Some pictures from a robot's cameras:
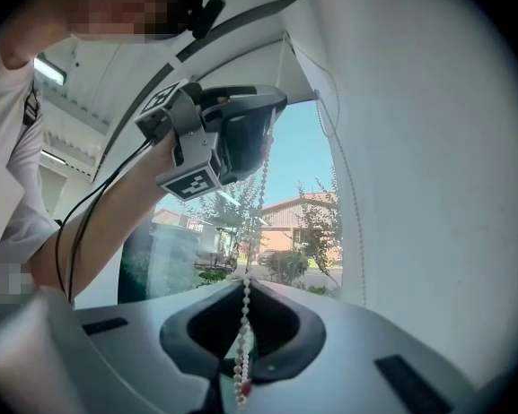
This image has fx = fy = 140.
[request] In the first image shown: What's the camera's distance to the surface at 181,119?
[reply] 11.0 centimetres
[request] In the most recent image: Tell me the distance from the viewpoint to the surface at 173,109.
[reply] 10.6 centimetres
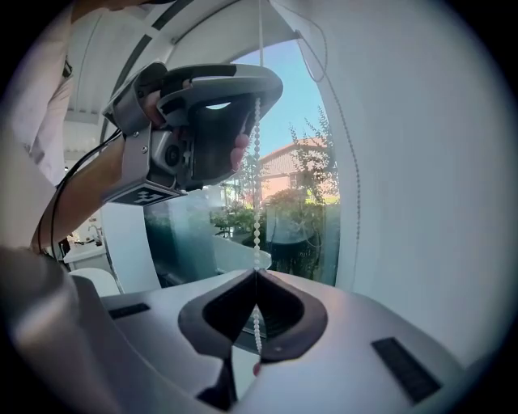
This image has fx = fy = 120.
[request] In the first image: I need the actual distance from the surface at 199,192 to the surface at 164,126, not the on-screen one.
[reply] 10.5 centimetres
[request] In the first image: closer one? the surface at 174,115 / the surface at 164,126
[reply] the surface at 174,115
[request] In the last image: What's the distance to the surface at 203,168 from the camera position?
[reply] 12.0 centimetres
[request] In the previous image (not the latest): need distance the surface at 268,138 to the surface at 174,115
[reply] 10.9 centimetres
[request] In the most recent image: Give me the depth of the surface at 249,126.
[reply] 11.7 centimetres
